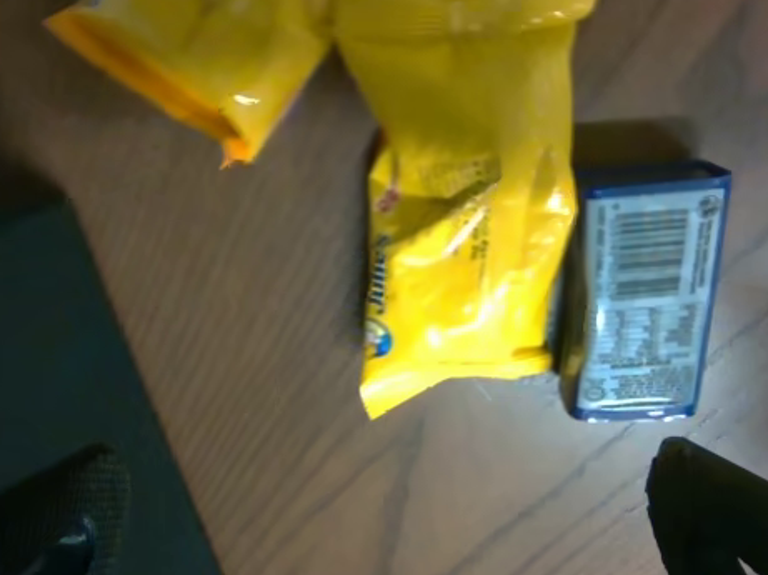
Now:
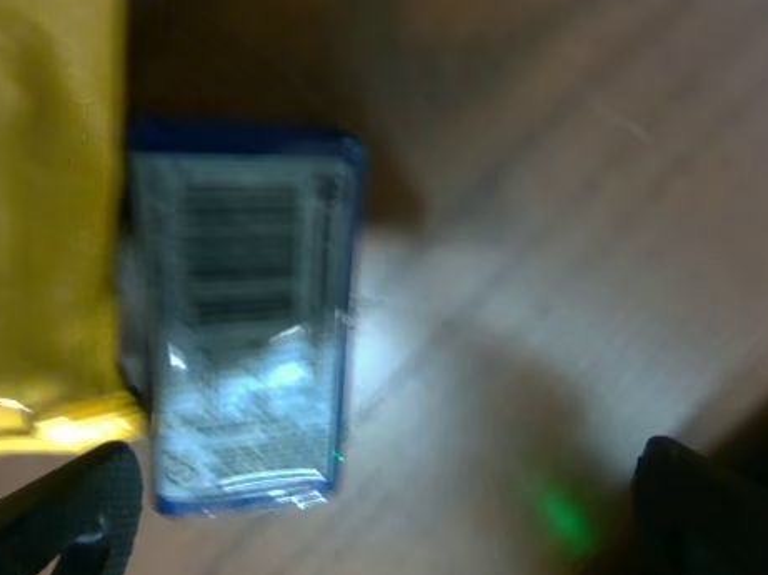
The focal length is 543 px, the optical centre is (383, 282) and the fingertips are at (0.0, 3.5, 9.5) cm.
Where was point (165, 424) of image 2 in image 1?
[591, 361]
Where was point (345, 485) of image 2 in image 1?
[698, 410]
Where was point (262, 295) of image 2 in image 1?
[660, 279]
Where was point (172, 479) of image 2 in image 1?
[589, 397]
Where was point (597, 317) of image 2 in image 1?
out of view
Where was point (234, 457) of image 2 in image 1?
[630, 385]
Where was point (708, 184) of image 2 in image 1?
out of view
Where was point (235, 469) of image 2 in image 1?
[629, 393]
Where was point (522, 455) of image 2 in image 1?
out of view
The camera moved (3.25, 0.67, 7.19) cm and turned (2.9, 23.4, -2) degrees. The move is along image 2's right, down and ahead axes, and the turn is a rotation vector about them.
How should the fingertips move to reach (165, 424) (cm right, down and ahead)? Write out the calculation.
Same point in image 1: (591, 361)
Lens distortion: small
Without the rotation = (591, 361) rotated by (-2.9, -23.4, 2) degrees = (357, 387)
Parallax in x = 357 - 165 = 192 px
Pixels from centre = 357 - 383 = -26 px
Depth = (focal length · move right - pixels from centre · move ahead) / parallax = (543 · 3.25 - (-26) · 7.19) / 192 = (1764.75 - (-186.94)) / 192 = 1951.69 / 192 = 10.2 cm
Right of the camera = (x - centre x) · depth / focal length = (165 - 383) · 10.2 / 543 = -4.1 cm
Down from the camera = (y - centre y) · depth / focal length = (424 - 282) · 10.2 / 543 = 2.7 cm
From the fingertips = (right, down, depth) - fingertips = (-4.1, 2.7, 10.2) - (0.0, 3.5, 9.5) = (-4.1, -0.8, 0.7) cm
Between the fingers? maybe
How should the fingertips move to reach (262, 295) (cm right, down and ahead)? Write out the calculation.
Same point in image 1: (660, 279)
Lens distortion: small
Without the rotation = (660, 279) rotated by (-2.9, -23.4, 2) degrees = (417, 311)
Parallax in x = 417 - 262 = 155 px
Pixels from centre = 417 - 383 = 34 px
Depth = (focal length · move right - pixels from centre · move ahead) / parallax = (543 · 3.25 - 34 · 7.19) / 155 = (1764.75 - 244.46) / 155 = 1520.29 / 155 = 9.8 cm
Right of the camera = (x - centre x) · depth / focal length = (262 - 383) · 9.8 / 543 = -2.2 cm
Down from the camera = (y - centre y) · depth / focal length = (295 - 282) · 9.8 / 543 = 0.2 cm
From the fingertips = (right, down, depth) - fingertips = (-2.2, 0.2, 9.8) - (0.0, 3.5, 9.5) = (-2.2, -3.3, 0.3) cm
Between the fingers? no
